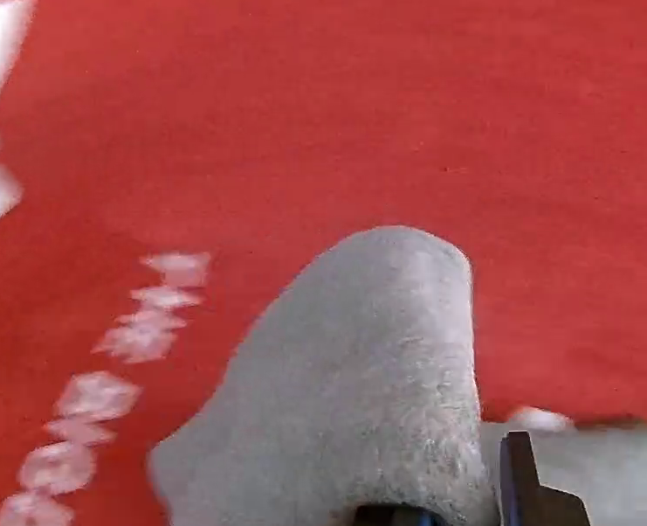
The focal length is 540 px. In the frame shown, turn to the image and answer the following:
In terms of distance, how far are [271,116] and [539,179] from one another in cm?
14.3

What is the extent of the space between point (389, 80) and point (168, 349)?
226 millimetres

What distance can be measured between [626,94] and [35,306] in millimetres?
416

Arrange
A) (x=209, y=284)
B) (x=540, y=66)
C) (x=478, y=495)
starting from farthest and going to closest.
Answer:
(x=209, y=284) > (x=540, y=66) > (x=478, y=495)

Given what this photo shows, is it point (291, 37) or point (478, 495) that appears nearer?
point (478, 495)

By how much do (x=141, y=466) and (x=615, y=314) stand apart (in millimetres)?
304

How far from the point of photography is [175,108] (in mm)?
296

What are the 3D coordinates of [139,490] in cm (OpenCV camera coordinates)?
(-12.6, 13.9, 31.3)

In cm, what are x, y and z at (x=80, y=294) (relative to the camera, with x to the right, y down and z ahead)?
(-18.3, 1.9, 37.3)

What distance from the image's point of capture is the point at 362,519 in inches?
3.54

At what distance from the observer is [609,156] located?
0.234 meters

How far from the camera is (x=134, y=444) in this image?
33.3 centimetres

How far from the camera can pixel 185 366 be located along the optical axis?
360mm

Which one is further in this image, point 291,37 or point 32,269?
point 32,269

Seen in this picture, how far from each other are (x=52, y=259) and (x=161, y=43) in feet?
0.573

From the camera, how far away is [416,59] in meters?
0.250

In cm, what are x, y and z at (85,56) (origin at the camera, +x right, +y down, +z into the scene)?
(-15.7, -12.7, 29.9)

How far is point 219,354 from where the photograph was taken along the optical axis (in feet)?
1.148

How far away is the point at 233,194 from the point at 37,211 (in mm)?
167

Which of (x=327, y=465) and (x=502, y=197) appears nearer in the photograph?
(x=327, y=465)

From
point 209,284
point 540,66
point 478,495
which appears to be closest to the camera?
point 478,495

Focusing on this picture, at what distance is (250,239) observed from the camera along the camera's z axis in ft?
1.011

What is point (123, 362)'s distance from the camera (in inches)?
14.52
